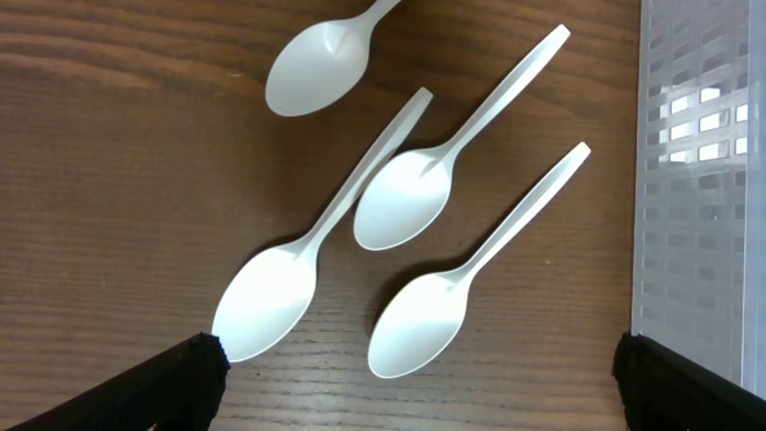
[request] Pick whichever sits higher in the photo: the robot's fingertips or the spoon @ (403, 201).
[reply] the spoon @ (403, 201)
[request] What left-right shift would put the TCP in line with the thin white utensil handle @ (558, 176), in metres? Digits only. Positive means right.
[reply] 0.080
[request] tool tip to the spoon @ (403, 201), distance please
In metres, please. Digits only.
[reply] 0.122
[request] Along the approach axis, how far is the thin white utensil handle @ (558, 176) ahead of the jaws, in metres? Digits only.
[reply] 0.149
